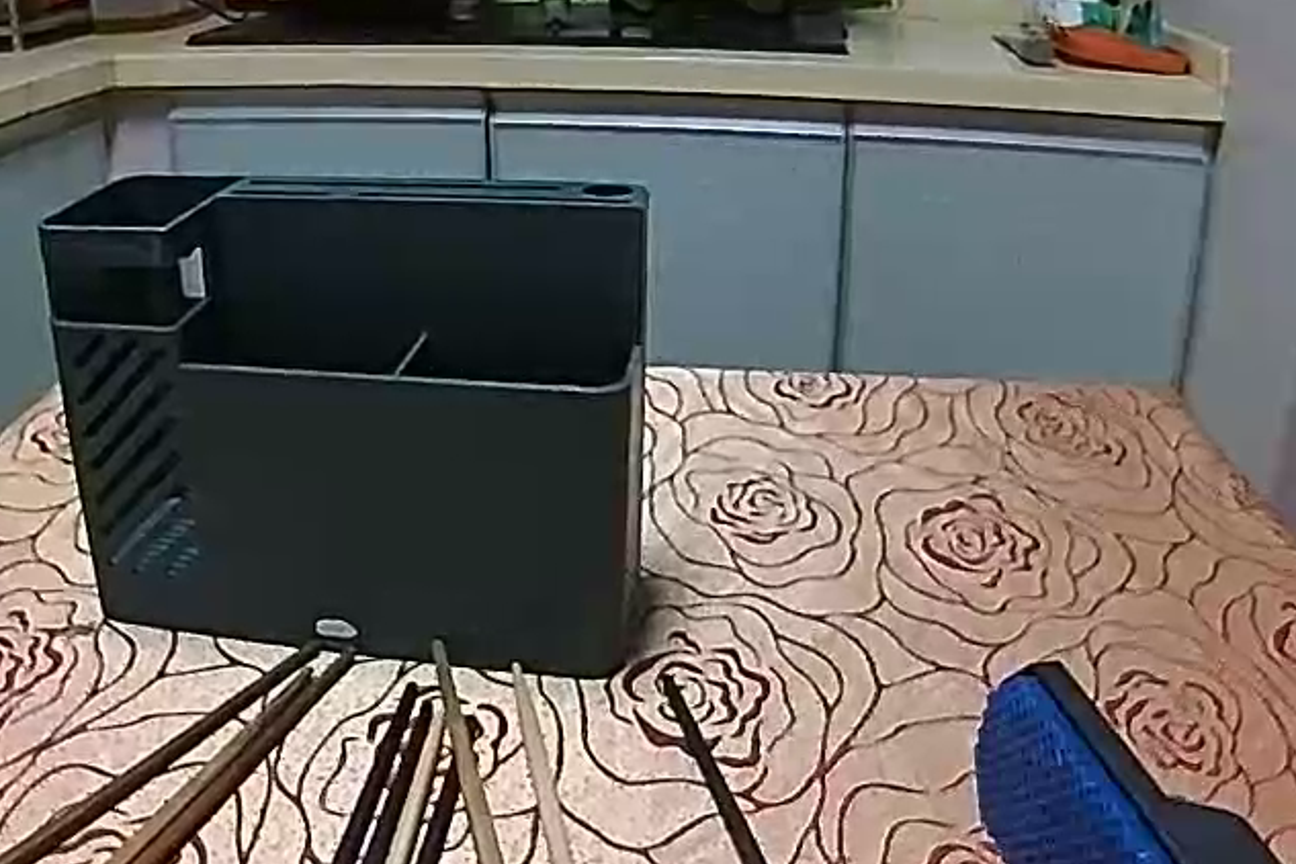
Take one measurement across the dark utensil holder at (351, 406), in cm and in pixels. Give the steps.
Actual span ≈ 16.6 cm
Edge pixels: (335, 630), (345, 180)
Apparent span = sqrt((345 - 335)^2 + (630 - 180)^2) = 450 px
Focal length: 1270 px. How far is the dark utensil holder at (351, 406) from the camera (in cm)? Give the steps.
Depth = focal length * actual span / apparent span = 1270 * 16.6 / 450 = 46.8 cm
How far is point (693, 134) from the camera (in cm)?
124.3
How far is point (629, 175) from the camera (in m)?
1.274
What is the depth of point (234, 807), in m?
0.382
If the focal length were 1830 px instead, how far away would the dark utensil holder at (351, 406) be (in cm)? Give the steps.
Depth = focal length * actual span / apparent span = 1830 * 16.6 / 450 = 67.5 cm
